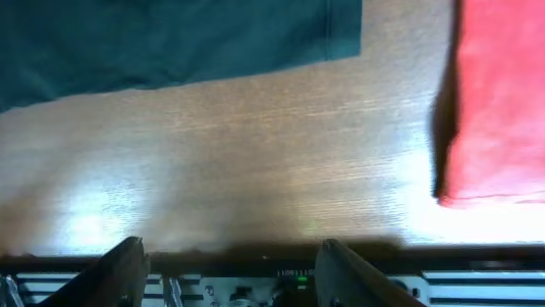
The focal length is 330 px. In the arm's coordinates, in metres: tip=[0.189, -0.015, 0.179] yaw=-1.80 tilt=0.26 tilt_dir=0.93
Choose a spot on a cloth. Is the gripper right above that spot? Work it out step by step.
Cloth: at (503, 155)
Where the gripper would land: (286, 104)
Offset right in the picture: about 0.149 m
Offset up in the picture: about -0.022 m
Picture right, in the arm's axes = (cos(yaw), sin(yaw)) = (cos(-1.80), sin(-1.80)) = (-0.227, -0.974)
Picture up, in the arm's axes = (-sin(yaw), cos(yaw)) = (0.974, -0.227)
Move = offset right * picture right + offset up * picture up = 0.149 * (-0.227, -0.974) + (-0.022) * (0.974, -0.227) = (-0.055, -0.140) m
Target = tip + move = (0.189, -0.015) + (-0.055, -0.140) = (0.134, -0.155) m
Length of the move = sqrt((-0.055)^2 + (-0.140)^2) = 0.150 m
Lined up (within 0.02 m)? 0.150 >= 0.02, so no
